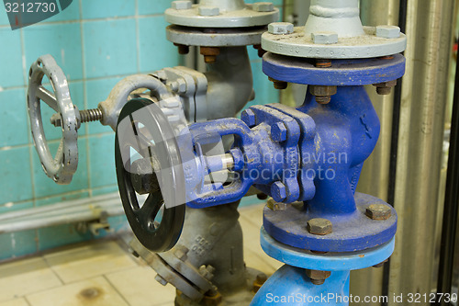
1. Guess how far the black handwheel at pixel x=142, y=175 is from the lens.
106.6 centimetres
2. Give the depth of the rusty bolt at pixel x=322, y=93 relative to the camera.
110.4 centimetres
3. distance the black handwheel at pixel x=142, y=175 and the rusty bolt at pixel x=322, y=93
22.0 centimetres
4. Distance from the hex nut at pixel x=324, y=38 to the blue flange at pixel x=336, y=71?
3.9 centimetres
